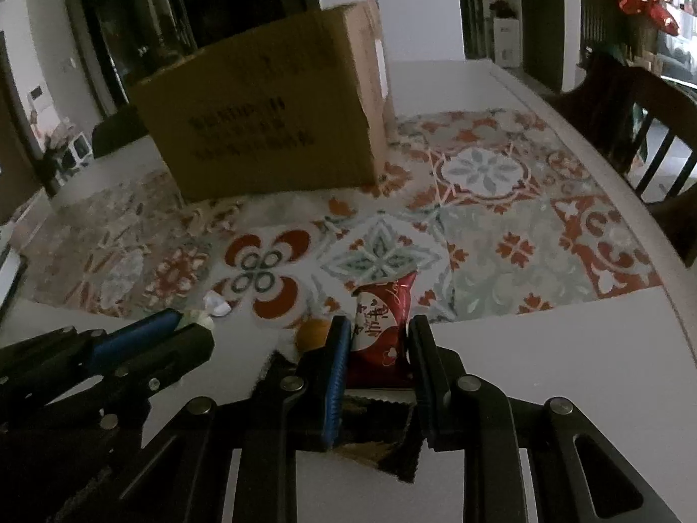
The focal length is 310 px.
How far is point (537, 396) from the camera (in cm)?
12.5
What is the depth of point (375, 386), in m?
0.102
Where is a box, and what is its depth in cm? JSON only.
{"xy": [283, 106], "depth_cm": 21.5}
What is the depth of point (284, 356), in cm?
15.9
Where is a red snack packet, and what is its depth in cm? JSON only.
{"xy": [378, 363], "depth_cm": 10.2}
